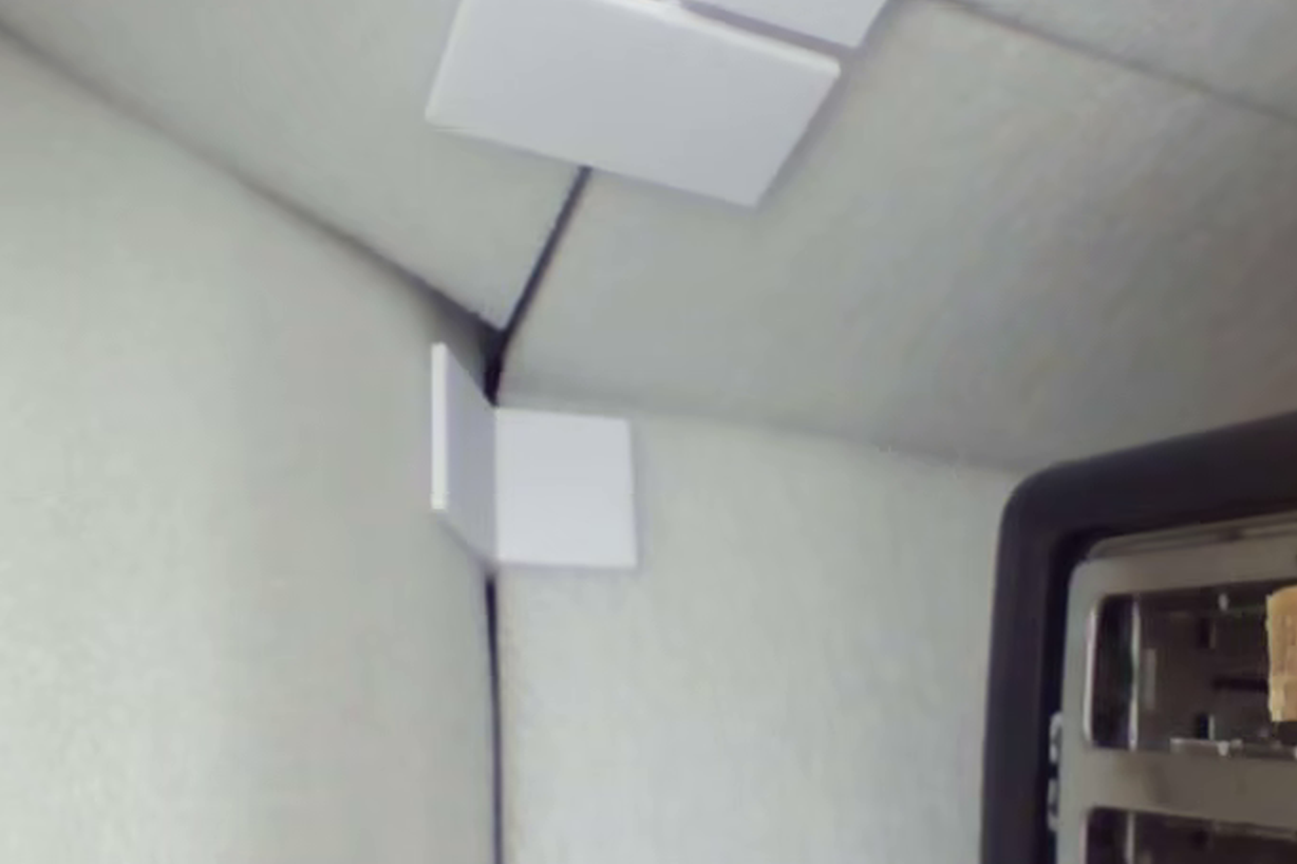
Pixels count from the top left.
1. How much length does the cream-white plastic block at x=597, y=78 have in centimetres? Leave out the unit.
13.0
